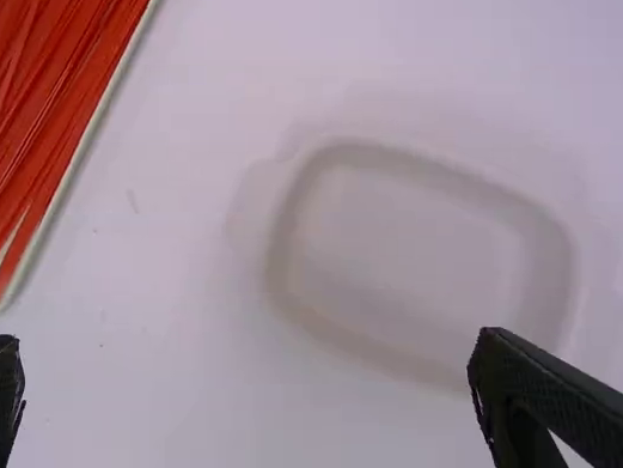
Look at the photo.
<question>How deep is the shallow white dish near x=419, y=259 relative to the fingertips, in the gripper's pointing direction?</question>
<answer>19.7 centimetres ahead.</answer>
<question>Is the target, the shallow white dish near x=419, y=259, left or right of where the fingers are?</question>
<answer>My answer: right.</answer>
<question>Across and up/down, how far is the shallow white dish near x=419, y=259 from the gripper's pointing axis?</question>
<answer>It's 11.7 centimetres right and 11.2 centimetres down.</answer>
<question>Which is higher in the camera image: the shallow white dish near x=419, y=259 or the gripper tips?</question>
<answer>In the camera image, the shallow white dish near x=419, y=259 appears higher than the gripper tips.</answer>
